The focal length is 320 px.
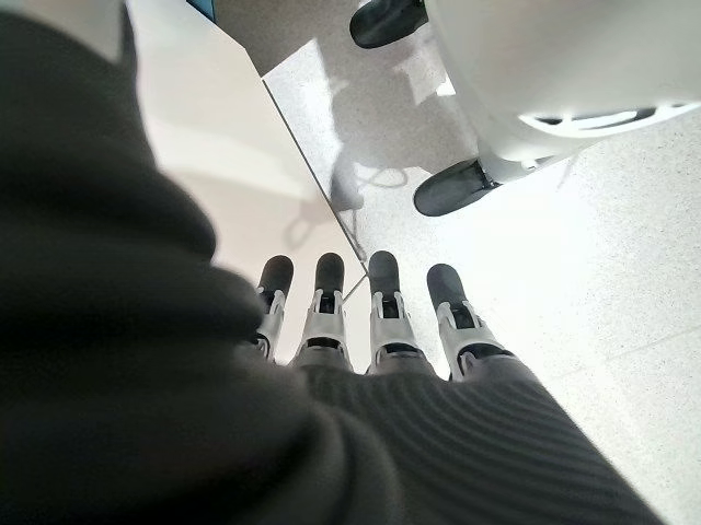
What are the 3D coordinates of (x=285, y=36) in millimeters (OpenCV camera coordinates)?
(-64, -397, 565)

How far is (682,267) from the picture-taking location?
45.9 centimetres

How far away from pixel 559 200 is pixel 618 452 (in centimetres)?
44.0

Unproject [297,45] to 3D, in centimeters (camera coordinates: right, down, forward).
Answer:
(-4.3, -37.9, 56.2)

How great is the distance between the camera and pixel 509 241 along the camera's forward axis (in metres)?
0.524

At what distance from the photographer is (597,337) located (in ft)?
1.685

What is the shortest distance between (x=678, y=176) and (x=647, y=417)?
377 mm

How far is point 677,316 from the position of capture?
47.4 centimetres

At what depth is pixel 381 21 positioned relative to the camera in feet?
1.554

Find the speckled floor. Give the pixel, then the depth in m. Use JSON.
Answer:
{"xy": [590, 284], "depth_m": 0.503}

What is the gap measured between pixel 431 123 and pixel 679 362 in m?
0.534

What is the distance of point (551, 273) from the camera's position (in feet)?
1.693

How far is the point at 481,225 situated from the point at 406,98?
0.786ft

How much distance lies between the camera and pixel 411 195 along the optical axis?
0.553 meters

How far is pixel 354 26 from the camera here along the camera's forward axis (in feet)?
1.637
